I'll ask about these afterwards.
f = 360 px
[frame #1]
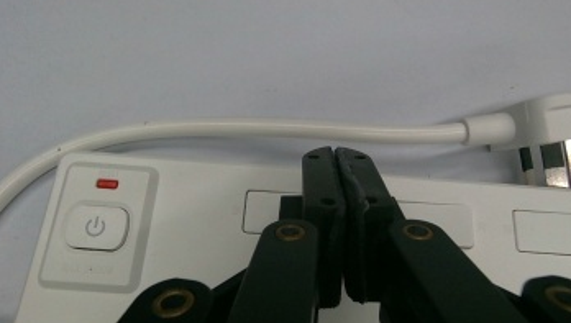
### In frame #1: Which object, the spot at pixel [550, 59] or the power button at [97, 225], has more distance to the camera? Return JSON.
{"value": "spot at pixel [550, 59]"}

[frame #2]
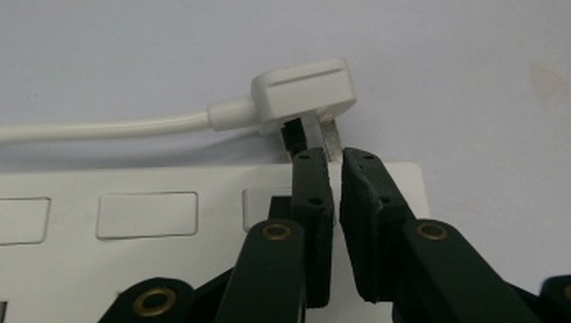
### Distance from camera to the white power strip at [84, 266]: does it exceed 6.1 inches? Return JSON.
{"value": false}

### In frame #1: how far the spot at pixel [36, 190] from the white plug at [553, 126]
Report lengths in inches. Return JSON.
{"value_in": 7.4}

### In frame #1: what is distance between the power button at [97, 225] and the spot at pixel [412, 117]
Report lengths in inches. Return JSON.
{"value_in": 4.9}

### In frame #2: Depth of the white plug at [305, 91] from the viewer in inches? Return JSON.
{"value_in": 4.8}

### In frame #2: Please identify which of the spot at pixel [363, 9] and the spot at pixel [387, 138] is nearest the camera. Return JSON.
{"value": "spot at pixel [387, 138]"}

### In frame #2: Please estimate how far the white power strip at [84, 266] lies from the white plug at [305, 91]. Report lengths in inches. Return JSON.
{"value_in": 3.5}

